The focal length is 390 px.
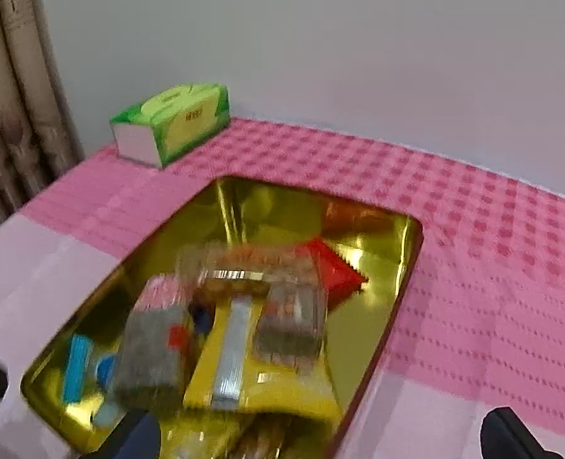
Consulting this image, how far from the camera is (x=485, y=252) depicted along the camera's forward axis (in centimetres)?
29.6

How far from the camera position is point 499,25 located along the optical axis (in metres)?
0.316

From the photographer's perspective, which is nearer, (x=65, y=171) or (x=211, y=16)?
(x=211, y=16)

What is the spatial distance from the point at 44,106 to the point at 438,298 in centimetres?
86.7

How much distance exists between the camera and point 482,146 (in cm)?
39.8

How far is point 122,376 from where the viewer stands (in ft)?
0.526

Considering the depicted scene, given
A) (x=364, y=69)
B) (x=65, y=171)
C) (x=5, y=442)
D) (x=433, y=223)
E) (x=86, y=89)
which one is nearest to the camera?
(x=5, y=442)

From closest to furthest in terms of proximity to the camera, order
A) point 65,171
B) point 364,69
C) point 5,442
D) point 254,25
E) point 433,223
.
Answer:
point 5,442, point 433,223, point 364,69, point 254,25, point 65,171

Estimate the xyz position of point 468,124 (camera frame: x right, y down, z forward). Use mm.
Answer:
(203, -126, 394)

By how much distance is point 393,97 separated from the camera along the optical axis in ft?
1.401

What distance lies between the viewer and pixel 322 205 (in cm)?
29.4

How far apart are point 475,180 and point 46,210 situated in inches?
19.42

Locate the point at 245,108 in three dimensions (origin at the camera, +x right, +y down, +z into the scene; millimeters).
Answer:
(-54, -175, 544)

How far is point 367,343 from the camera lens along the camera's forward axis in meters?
0.239

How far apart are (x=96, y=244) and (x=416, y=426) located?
12.47 inches

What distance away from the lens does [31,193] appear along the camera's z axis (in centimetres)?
78.2

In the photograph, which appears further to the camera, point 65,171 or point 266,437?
point 65,171

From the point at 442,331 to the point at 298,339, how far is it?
119 mm

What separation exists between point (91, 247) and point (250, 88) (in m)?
0.305

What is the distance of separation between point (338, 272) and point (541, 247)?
0.636 feet

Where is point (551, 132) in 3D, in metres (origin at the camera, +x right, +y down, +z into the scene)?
(0.282, -0.119, 0.342)

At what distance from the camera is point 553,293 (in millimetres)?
254
